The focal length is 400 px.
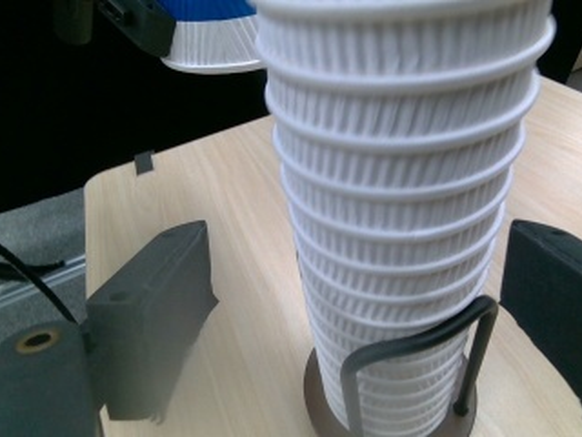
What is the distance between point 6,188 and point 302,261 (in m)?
1.527

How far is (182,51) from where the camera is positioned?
196 mm

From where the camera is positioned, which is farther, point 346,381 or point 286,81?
point 346,381

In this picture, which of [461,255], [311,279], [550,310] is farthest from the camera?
[311,279]

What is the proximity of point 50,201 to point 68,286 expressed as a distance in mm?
541

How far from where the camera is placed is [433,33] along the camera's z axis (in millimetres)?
77

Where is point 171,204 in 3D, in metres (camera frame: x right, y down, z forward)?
(-0.127, -0.015, 0.437)

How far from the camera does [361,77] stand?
8.5 cm

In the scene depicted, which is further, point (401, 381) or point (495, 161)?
point (401, 381)

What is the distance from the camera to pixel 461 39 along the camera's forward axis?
0.253 ft

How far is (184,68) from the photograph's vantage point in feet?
0.657

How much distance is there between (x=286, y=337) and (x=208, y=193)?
0.205 metres

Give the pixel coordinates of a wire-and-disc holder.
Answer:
(417,341)

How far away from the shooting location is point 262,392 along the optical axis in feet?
0.876

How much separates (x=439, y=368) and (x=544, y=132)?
0.373 meters

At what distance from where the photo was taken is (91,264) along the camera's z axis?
38.9 centimetres

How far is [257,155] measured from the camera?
47.9 centimetres

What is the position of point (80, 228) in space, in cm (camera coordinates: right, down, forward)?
(-76.9, 3.7, 151.5)
